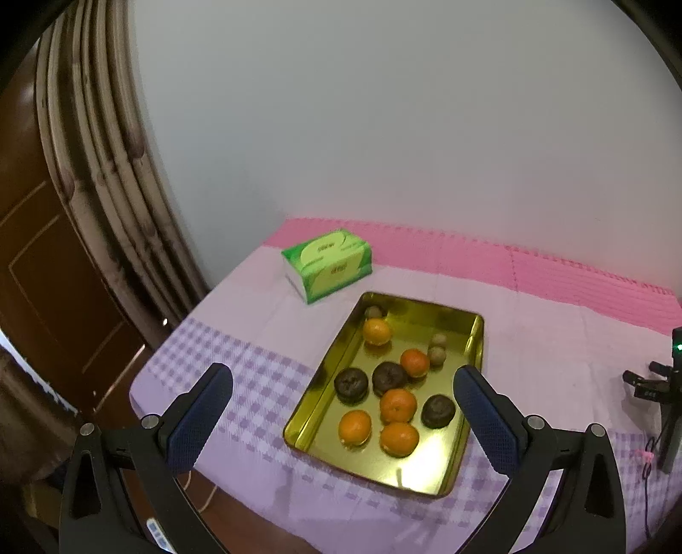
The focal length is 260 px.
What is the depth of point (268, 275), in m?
0.515
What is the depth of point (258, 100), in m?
0.504
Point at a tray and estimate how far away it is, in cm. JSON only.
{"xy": [429, 470], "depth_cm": 21.8}
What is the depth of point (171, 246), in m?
0.999
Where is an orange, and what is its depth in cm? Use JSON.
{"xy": [399, 402], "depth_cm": 25.2}
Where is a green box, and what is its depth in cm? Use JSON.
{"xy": [320, 266], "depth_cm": 41.4}
